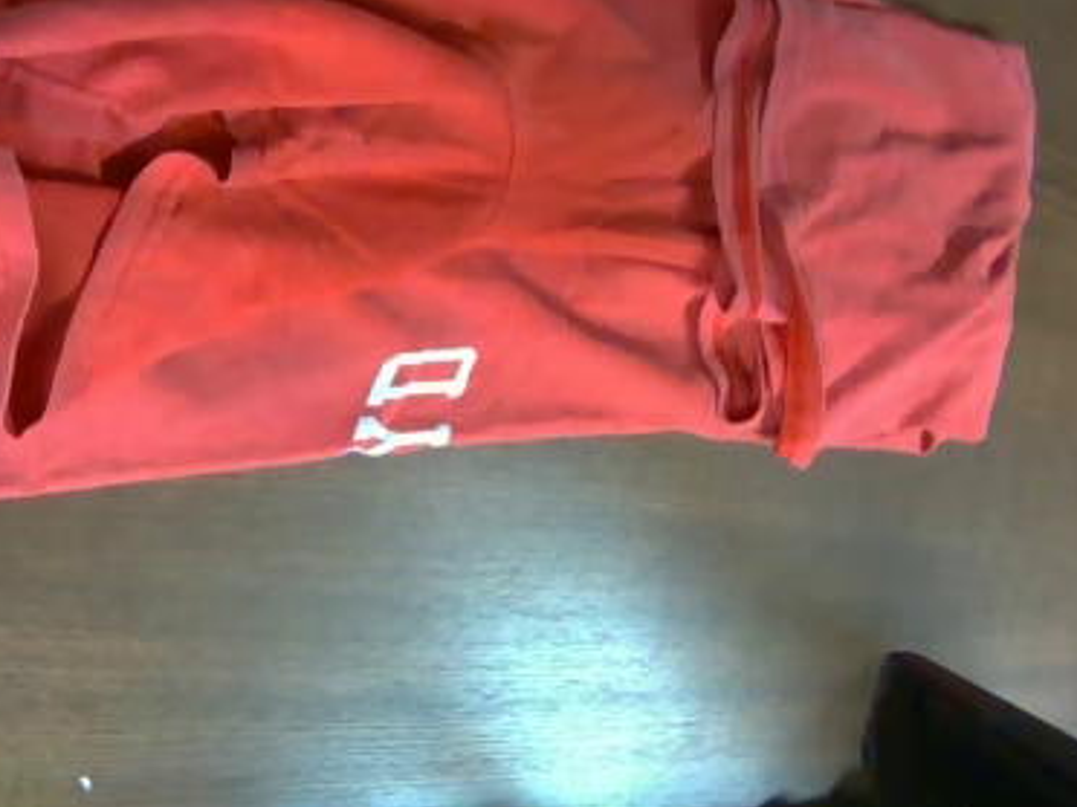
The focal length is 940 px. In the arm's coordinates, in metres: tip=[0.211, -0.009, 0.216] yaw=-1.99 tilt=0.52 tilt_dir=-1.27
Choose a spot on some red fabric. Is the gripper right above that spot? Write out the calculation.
Red fabric: at (322, 114)
Spot straight below the gripper: (141, 405)
Offset right in the picture ≈ 0.055 m
Offset up in the picture ≈ 0.091 m
Picture right, in the arm's axes = (cos(yaw), sin(yaw)) = (cos(-1.99), sin(-1.99)) = (-0.407, -0.913)
Picture up, in the arm's axes = (-sin(yaw), cos(yaw)) = (0.913, -0.407)
Move = offset right * picture right + offset up * picture up = 0.055 * (-0.407, -0.913) + 0.091 * (0.913, -0.407) = (0.061, -0.087) m
Goal = tip + move = (0.211, -0.009) + (0.061, -0.087) = (0.272, -0.096) m
Distance to move = sqrt(0.061^2 + (-0.087)^2) = 0.106 m
Lined up (within 0.02 m)? 0.106 >= 0.02, so no
